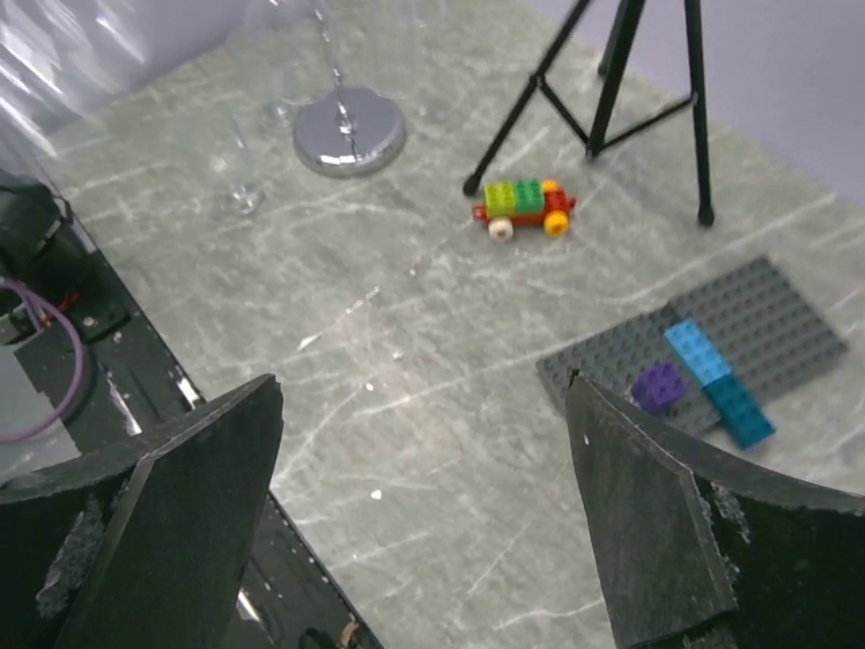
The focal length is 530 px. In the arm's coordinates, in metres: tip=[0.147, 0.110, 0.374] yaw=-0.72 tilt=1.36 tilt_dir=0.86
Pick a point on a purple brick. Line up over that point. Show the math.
Purple brick: pixel (658, 386)
Where the gripper would land: (458, 535)
Error right in the image ≈ 0.181 m
Error up in the image ≈ 0.117 m
Image right, in the arm's axes = (cos(yaw), sin(yaw)) = (cos(-0.72), sin(-0.72)) = (0.752, -0.659)
Image up, in the arm's axes = (-sin(yaw), cos(yaw)) = (0.659, 0.752)
Move = error right × image right + error up × image up = 0.181 × (0.752, -0.659) + 0.117 × (0.659, 0.752) = (0.213, -0.031) m
Goal = tip + move = (0.147, 0.110) + (0.213, -0.031) = (0.360, 0.079) m
Distance to move = √(0.213² + (-0.031)²) = 0.215 m
Lined up already (within 0.02 m)? 0.215 ≥ 0.02, so no
